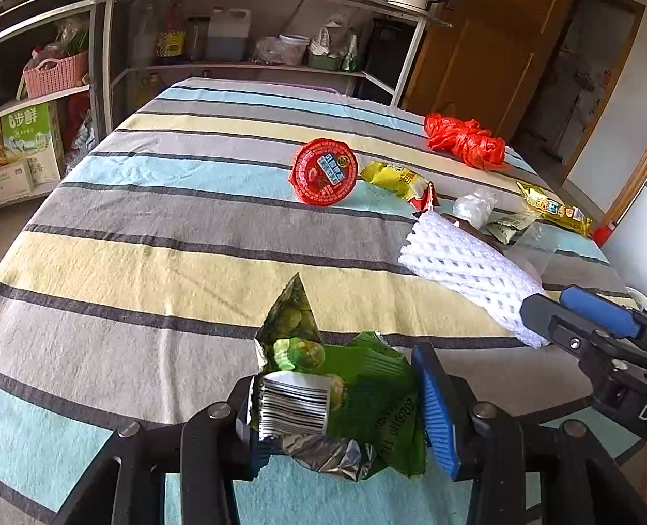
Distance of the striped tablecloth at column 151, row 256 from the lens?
6.2 in.
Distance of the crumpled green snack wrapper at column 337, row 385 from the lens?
3.2 in.
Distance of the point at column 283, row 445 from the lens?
3.0 in.
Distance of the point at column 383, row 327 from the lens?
6.1 in.
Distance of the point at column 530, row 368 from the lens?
5.9 in.
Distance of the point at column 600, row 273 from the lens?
9.9 in.
